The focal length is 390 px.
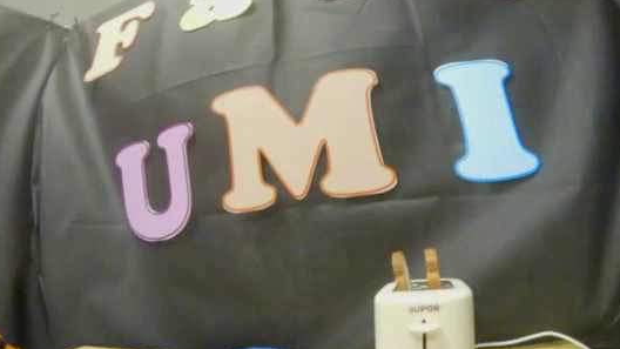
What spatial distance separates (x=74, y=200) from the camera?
975mm

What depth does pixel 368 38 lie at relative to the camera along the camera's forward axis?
0.854 m

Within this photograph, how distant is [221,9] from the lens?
1.030m

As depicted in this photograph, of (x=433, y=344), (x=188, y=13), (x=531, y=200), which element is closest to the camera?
(x=433, y=344)

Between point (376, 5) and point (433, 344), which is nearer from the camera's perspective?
point (433, 344)

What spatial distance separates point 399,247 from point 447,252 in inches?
3.76

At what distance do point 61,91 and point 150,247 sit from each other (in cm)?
82.5

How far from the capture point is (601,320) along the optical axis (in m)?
0.476

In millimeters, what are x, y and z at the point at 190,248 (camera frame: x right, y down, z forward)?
(-282, 187, 841)

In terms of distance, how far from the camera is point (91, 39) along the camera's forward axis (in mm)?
1239

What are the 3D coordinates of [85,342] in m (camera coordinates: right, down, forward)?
(-0.653, 0.490, 0.831)

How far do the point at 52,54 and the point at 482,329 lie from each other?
1.787 meters

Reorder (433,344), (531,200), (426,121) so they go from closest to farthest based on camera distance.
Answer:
(433,344) < (531,200) < (426,121)

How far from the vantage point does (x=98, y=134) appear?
3.421 feet

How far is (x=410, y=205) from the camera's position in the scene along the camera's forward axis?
714 millimetres

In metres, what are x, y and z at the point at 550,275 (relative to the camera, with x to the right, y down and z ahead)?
(0.430, 0.173, 0.551)

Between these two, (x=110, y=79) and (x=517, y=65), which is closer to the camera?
(x=517, y=65)

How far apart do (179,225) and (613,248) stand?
92.0 centimetres

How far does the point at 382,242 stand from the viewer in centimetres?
71.6

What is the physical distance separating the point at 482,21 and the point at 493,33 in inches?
1.90

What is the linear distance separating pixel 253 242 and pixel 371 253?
25.9 centimetres

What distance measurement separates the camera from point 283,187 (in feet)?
2.640

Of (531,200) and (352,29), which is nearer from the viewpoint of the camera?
(531,200)
